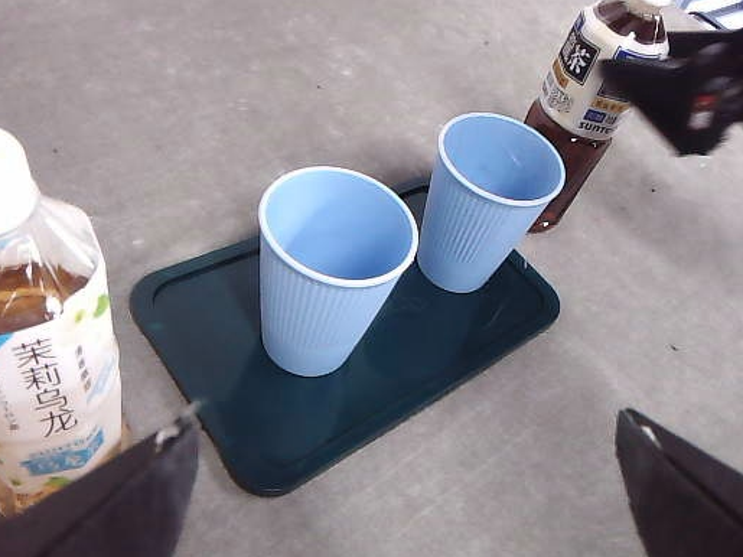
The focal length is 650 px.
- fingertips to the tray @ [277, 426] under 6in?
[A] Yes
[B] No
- B
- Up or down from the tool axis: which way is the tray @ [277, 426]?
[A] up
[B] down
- B
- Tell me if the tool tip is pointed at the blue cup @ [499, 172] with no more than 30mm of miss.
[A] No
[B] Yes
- A
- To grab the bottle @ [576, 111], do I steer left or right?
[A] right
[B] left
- A
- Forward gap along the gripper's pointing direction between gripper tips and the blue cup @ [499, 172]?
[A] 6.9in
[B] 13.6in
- B
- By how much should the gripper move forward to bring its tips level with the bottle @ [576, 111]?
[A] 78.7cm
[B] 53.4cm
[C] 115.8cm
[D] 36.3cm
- D
